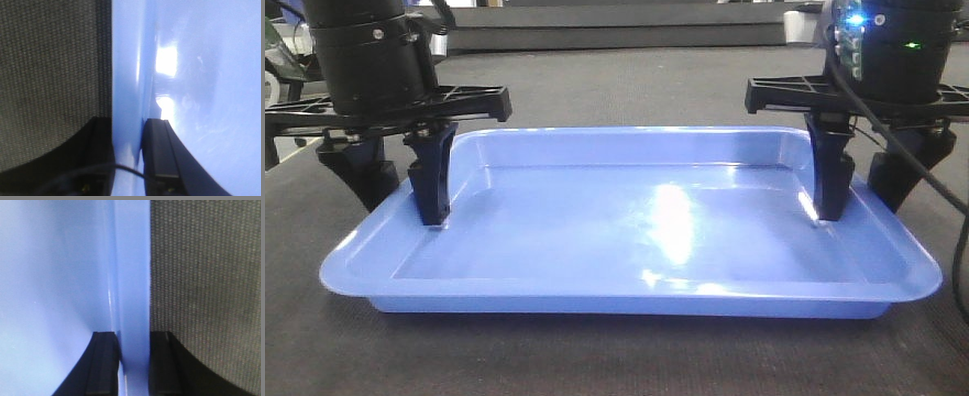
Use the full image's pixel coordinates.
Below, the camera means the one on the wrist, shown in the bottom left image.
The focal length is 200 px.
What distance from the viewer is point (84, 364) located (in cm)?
7.9

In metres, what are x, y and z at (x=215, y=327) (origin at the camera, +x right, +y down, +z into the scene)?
(0.055, 0.023, 0.129)

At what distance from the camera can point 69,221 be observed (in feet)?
0.363

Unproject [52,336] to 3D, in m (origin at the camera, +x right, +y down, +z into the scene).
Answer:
(-0.054, 0.031, 0.141)

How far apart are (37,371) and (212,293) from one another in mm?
135

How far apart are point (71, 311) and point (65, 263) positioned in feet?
0.095

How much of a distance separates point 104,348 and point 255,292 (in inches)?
3.75

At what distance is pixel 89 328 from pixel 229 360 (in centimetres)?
9.5

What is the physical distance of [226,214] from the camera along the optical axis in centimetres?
10.8

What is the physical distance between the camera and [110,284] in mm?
113

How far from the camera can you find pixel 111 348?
0.290 feet

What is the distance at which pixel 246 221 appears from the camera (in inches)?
4.27

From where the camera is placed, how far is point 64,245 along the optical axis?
0.116 m

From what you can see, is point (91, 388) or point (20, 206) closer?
point (91, 388)

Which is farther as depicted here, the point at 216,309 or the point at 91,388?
the point at 216,309

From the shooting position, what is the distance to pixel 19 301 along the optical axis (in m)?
0.123

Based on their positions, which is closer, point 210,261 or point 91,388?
point 91,388
